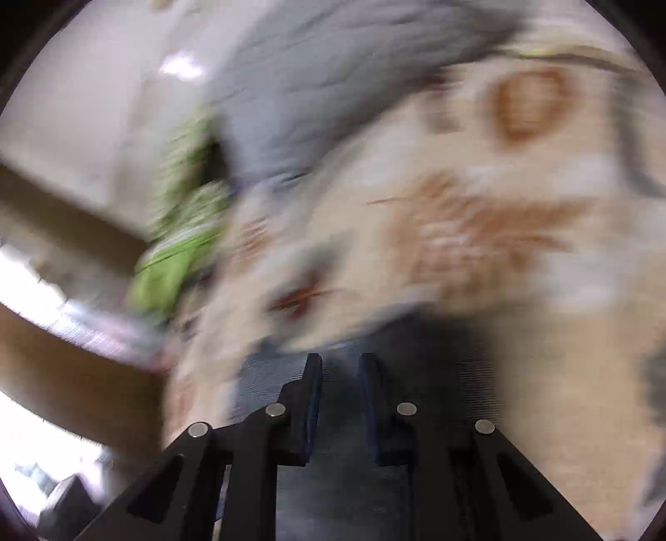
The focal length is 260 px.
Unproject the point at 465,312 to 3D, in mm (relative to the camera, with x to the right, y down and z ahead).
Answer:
(75, 11, 136)

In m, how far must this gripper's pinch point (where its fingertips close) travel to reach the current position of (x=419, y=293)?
0.077

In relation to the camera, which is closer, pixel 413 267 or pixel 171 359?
pixel 413 267

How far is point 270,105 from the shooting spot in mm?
319

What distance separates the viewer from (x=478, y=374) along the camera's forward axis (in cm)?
11.3

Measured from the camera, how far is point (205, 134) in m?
0.469

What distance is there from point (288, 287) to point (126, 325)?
39.77 inches

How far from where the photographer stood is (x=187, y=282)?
0.580 m

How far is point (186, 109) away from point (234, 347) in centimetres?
86.6

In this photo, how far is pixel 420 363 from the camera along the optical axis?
138 mm

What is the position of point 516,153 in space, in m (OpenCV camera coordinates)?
(0.143, -0.111, 0.144)

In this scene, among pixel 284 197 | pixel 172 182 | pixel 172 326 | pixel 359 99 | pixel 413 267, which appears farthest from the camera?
pixel 172 326

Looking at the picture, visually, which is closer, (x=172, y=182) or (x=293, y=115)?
(x=293, y=115)

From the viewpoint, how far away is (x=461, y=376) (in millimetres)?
119

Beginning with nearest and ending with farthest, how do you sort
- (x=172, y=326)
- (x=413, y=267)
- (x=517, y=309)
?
(x=517, y=309) < (x=413, y=267) < (x=172, y=326)

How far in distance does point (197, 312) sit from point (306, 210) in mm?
420

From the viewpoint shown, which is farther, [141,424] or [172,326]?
[141,424]

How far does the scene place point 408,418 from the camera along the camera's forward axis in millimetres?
72

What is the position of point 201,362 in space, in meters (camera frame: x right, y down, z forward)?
(-0.255, 0.129, 0.421)

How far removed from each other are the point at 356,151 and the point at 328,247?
152 mm

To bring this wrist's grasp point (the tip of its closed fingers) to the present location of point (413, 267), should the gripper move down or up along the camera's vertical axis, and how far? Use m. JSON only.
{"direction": "up", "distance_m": 0.055}

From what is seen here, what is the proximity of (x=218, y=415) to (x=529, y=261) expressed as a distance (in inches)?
15.00

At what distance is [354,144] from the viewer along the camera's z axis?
32.2cm

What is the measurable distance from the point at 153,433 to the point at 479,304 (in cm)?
115.5

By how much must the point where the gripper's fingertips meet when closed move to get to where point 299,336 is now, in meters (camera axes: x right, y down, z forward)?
(-0.038, 0.006, 0.115)

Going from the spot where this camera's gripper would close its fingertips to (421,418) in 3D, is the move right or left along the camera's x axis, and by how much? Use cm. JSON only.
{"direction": "right", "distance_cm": 2.6}

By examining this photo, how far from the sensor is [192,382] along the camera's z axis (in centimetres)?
42.1
